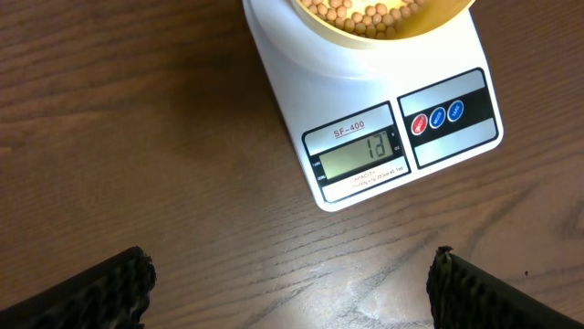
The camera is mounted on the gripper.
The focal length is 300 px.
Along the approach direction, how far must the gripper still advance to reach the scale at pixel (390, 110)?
13.5 centimetres.
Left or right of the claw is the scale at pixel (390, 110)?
Right.
